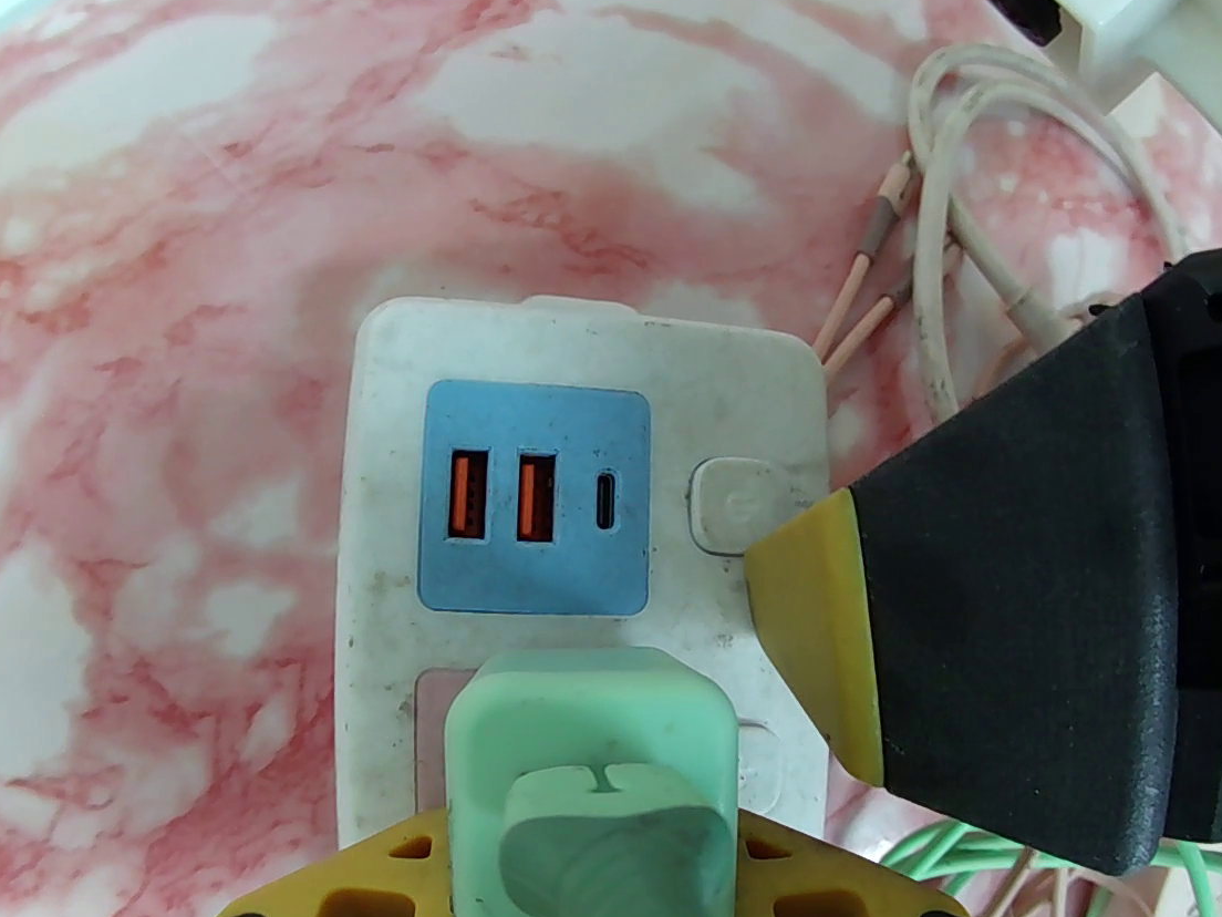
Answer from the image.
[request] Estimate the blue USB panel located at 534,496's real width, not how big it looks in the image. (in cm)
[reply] approximately 3.3 cm
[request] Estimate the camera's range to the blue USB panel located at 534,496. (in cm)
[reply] approximately 10.9 cm
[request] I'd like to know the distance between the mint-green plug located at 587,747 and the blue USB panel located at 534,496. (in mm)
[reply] approximately 51 mm
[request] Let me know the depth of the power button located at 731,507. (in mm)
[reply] approximately 113 mm
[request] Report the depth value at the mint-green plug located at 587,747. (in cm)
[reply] approximately 6.2 cm
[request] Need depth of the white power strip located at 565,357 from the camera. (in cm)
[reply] approximately 11.3 cm
